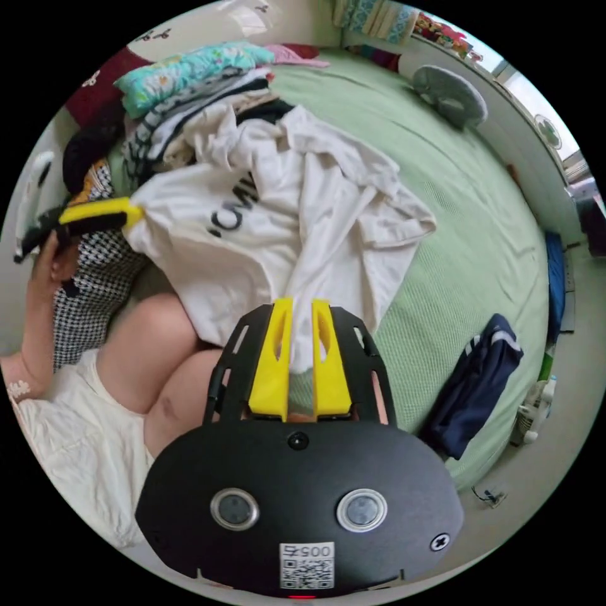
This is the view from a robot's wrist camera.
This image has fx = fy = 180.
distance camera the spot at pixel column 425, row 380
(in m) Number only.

0.255

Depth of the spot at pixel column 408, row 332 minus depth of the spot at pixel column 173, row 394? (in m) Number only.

0.060

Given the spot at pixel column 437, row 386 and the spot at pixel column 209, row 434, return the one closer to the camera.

spot at pixel column 209, row 434

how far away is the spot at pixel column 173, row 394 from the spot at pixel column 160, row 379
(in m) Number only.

0.038

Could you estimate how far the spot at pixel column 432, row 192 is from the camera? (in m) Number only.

0.282

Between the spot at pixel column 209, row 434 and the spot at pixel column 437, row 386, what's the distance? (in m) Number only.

0.368

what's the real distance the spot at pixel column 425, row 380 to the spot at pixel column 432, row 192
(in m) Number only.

0.394

